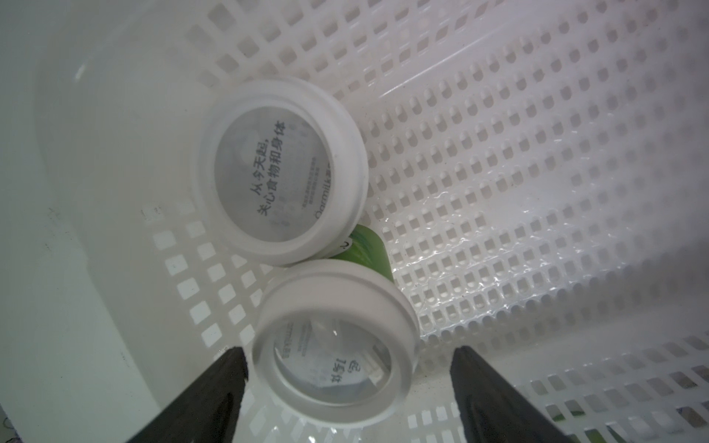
Give me the width of the yogurt cup seen at (281, 172), please. Report lengths in centimetres.
~6.4 cm

